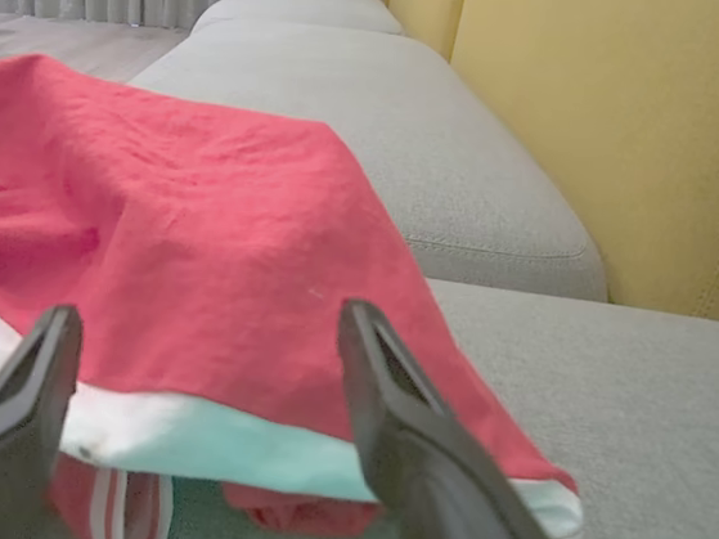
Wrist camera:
Q: Checking: how far is the point at [32, 369] from my camera right now? Tell me briefly.
A: Somewhere near 0.081 metres.
Q: Checking: how far is the point at [54, 288] from my camera right now? Tell me briefly.
A: Somewhere near 0.176 metres.
Q: Checking: how far is the point at [522, 445] from my camera right now? Tell me briefly.
A: Somewhere near 0.212 metres.
Q: Checking: how far is the point at [392, 246] from my camera right now? Tell me briefly.
A: Somewhere near 0.201 metres.
Q: Checking: how far is the point at [133, 218] from my camera right now? Tell me briefly.
A: Somewhere near 0.161 metres.
Q: Checking: how far is the point at [193, 441] from my camera right now? Tell me briefly.
A: Somewhere near 0.145 metres.
Q: the depth at the point at [256, 243]? Tell me briefly.
A: Somewhere near 0.166 metres.
